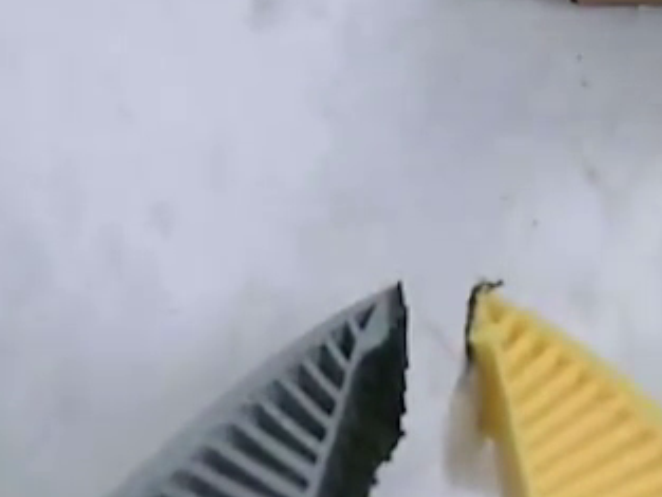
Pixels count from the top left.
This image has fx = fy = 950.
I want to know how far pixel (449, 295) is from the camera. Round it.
about 18 centimeters
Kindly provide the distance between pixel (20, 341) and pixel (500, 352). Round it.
about 12 centimeters
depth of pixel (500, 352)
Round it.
about 12 centimeters
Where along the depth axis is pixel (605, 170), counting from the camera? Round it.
about 18 centimeters
